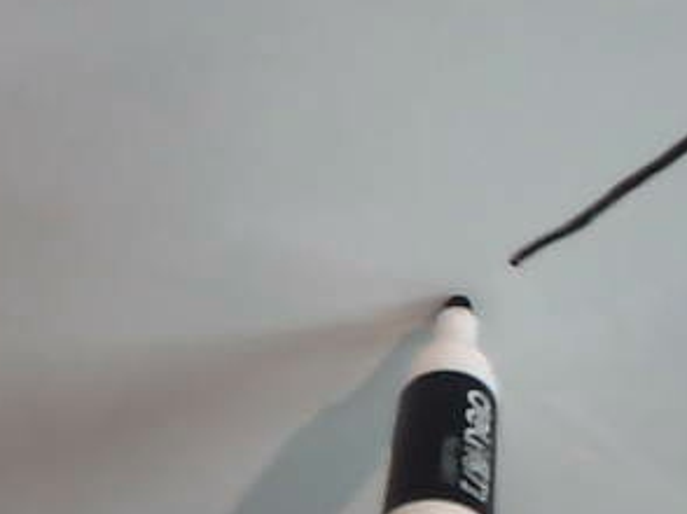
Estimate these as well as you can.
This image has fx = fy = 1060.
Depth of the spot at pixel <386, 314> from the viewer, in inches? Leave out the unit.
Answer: 7.8
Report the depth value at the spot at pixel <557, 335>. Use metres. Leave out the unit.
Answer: 0.189
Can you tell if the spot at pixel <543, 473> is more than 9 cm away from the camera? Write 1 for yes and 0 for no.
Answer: 1
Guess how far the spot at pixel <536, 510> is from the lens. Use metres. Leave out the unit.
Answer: 0.194
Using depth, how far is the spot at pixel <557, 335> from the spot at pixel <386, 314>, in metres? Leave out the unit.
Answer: 0.032
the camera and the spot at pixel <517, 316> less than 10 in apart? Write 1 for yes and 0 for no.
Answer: 1
